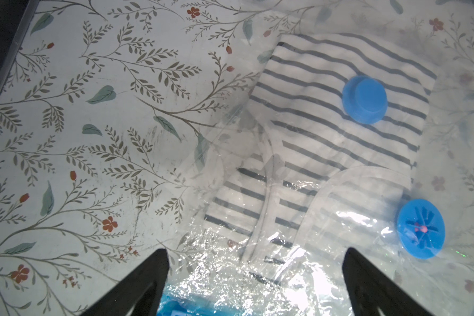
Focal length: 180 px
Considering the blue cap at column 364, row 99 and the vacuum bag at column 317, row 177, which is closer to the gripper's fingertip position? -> the vacuum bag
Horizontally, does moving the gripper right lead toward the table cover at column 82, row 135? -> no
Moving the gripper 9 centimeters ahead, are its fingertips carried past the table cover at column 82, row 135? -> no
